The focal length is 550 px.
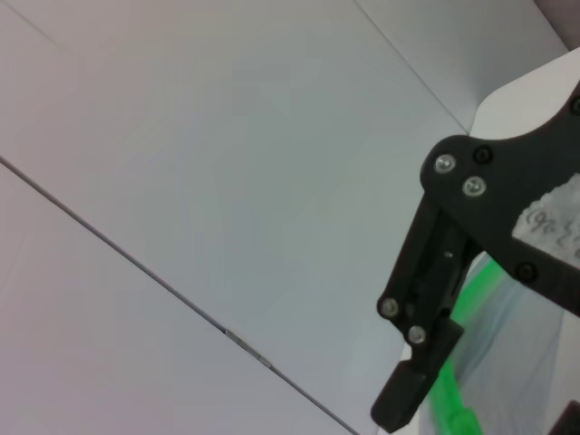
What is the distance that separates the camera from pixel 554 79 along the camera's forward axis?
24.22 inches

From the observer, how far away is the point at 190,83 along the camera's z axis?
43.4cm

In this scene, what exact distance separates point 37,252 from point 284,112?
0.24 metres

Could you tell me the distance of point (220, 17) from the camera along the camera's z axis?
0.47 meters

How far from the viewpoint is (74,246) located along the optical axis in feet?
1.16

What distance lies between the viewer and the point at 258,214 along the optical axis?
44.3 centimetres

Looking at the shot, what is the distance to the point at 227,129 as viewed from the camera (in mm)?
444

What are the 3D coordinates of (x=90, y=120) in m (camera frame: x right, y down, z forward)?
(-0.132, -0.068, 0.379)

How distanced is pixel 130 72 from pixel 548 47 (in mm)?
643

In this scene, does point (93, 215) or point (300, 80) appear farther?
point (300, 80)

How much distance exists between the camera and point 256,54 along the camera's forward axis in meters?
0.48

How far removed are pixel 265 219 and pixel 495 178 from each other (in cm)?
32.3

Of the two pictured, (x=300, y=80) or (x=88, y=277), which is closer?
(x=88, y=277)

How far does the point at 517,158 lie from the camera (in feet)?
0.42

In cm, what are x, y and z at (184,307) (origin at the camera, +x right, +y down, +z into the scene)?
(-7.0, 6.2, 38.7)

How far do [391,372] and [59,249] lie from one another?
0.985ft

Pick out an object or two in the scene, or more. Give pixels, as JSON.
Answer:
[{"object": "pale translucent green document bag", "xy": [521, 372]}, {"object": "zipper", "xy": [465, 304]}]
